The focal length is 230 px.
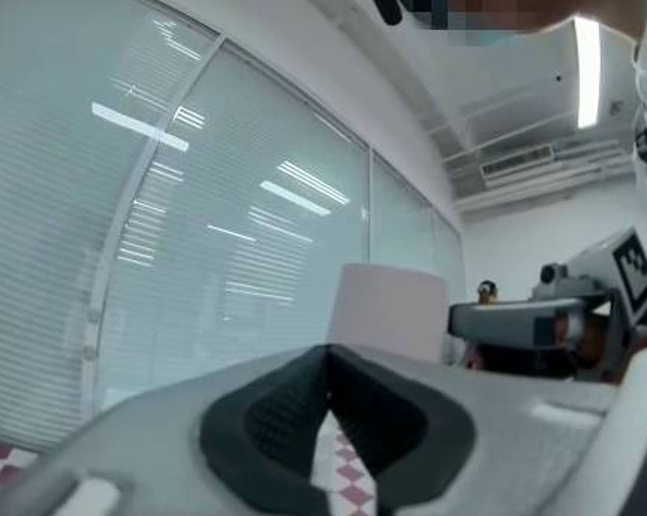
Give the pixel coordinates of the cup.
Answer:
(388, 302)

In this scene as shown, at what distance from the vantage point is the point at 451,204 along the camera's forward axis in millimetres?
2992

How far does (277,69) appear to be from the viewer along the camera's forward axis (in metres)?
0.99

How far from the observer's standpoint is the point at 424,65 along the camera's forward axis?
1.70m

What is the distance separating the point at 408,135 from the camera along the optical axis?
215.4cm

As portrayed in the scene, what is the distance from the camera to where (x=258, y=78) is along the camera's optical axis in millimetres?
925

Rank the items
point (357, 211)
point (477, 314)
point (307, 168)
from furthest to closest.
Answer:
point (357, 211)
point (307, 168)
point (477, 314)

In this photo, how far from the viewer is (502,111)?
80.80 inches

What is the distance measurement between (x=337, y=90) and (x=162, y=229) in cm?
148.3

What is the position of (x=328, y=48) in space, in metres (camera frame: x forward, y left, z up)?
(1.375, -0.060, 1.669)

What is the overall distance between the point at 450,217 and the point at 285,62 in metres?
2.69

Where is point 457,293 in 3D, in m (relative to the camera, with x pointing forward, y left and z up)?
(2.712, -1.733, -0.487)

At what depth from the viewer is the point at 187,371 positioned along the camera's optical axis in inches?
25.11

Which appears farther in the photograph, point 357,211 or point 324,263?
point 357,211

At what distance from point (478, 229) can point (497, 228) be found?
303 millimetres

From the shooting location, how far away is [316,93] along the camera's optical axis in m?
1.18

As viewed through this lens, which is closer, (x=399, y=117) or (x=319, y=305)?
(x=319, y=305)

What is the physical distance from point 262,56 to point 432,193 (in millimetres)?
2182
